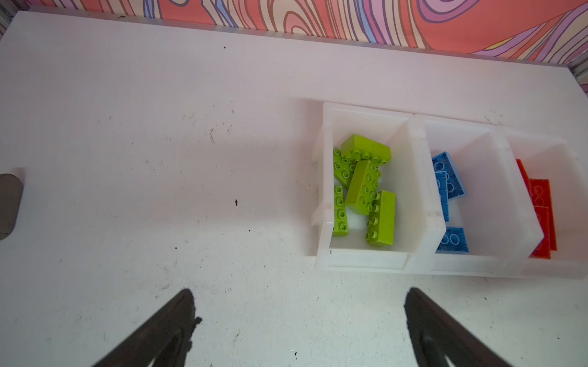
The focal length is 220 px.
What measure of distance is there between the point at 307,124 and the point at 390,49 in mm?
275

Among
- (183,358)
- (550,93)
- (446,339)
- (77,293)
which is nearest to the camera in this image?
(446,339)

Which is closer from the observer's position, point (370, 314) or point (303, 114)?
point (370, 314)

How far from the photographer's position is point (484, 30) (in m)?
0.45

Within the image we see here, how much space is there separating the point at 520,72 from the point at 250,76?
0.60 m

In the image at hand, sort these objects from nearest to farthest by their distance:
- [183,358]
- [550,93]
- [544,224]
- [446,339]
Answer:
[446,339]
[183,358]
[544,224]
[550,93]

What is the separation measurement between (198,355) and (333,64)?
0.45 metres

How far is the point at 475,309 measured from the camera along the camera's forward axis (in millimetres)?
281

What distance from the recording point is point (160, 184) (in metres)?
0.28

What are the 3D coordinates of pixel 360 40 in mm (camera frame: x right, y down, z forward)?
(144, -291, 461)

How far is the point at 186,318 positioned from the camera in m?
0.09

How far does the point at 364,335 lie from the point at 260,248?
0.507ft

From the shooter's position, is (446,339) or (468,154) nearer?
(446,339)

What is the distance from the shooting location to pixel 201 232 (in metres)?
0.27

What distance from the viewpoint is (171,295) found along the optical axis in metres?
0.24

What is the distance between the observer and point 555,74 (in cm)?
48.7

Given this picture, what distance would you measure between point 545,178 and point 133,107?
2.038 feet

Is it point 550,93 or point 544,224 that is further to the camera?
point 550,93

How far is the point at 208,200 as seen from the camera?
286 mm

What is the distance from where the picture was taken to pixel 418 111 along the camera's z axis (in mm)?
390

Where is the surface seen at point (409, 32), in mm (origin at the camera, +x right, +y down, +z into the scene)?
(247, -303, 452)

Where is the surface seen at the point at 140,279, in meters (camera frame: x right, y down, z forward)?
(-0.171, 0.099, 0.248)

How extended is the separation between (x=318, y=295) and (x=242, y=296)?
89 mm
